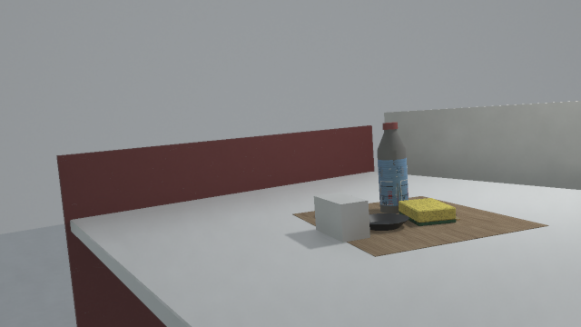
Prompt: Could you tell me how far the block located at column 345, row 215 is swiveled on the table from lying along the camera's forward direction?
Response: 20°

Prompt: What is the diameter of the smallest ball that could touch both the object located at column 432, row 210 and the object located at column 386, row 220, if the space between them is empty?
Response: 1.1 centimetres

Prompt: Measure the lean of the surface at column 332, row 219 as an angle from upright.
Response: 0°

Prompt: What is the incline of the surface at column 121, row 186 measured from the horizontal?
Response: 90°

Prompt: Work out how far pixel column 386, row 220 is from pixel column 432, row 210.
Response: 8.8 centimetres

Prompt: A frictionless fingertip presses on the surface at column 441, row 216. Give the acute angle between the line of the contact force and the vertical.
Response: 89°

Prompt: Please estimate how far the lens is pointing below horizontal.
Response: 6°

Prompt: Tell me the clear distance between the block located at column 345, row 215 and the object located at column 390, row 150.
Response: 12.9 centimetres

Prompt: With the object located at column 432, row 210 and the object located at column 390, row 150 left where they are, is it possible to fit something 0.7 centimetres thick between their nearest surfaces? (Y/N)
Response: Y

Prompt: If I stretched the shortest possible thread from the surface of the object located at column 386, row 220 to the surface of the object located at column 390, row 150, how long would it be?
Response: 6.9 centimetres

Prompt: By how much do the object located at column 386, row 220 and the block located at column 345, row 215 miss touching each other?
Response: 1.0 centimetres

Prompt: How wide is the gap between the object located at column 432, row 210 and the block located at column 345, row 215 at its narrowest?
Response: 10.6 centimetres

